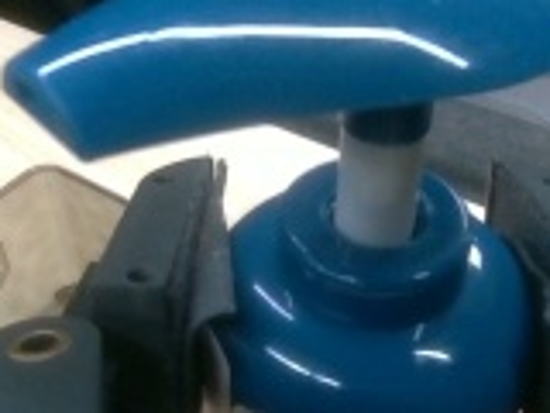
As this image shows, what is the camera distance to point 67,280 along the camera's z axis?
37.1cm

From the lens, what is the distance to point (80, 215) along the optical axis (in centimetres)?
33.9

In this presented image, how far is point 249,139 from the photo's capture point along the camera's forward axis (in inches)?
18.62

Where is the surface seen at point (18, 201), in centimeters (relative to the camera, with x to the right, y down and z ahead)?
(-11.1, -0.2, 32.6)

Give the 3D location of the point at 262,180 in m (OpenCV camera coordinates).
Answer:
(-0.007, -0.016, 0.441)

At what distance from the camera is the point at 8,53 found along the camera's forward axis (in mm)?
560

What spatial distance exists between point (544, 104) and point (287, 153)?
1.355m

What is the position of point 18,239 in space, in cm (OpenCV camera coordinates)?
(-11.4, 1.4, 33.5)

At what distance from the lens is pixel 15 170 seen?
0.453 metres

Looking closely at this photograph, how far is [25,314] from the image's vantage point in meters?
0.359

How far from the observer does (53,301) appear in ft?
1.212

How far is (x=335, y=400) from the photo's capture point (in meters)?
0.072

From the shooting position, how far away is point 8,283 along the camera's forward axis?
342 mm
